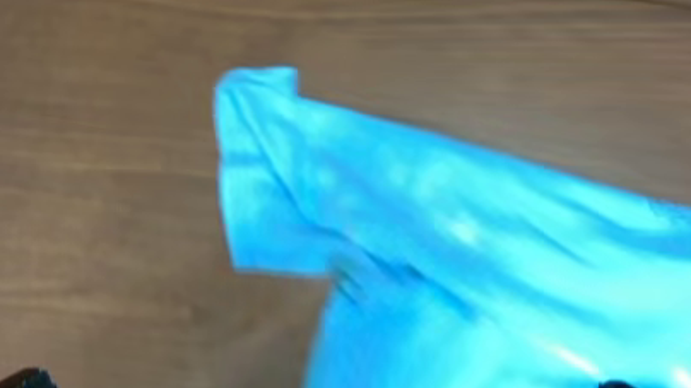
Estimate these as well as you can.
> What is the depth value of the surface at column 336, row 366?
0.357 m
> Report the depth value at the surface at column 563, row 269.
0.364 m
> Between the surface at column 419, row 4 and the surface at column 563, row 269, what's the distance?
0.206 m
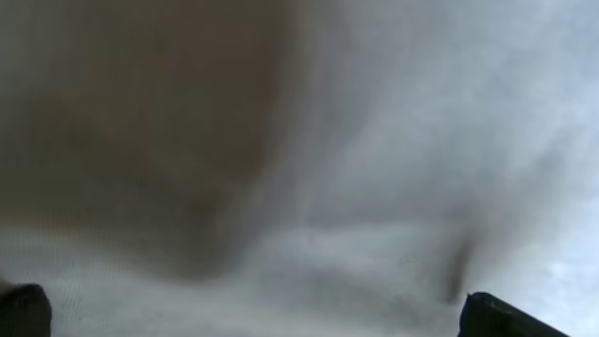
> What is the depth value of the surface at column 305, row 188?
0.086 m
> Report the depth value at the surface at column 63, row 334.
0.094 m
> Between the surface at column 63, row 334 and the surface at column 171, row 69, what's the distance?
0.067 m
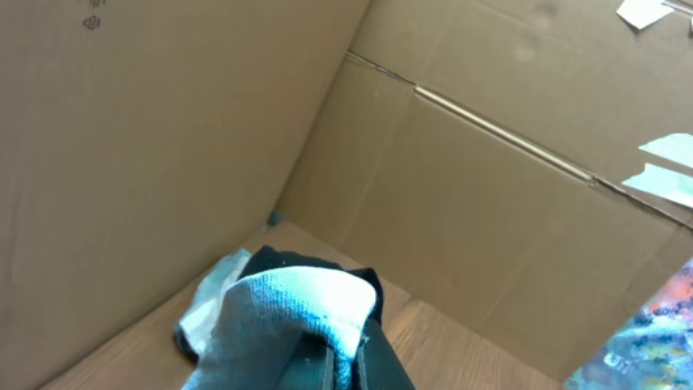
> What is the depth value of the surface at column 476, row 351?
1.010 m
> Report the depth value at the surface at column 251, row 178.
0.846 m
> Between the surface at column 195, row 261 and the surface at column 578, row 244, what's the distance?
0.779 m
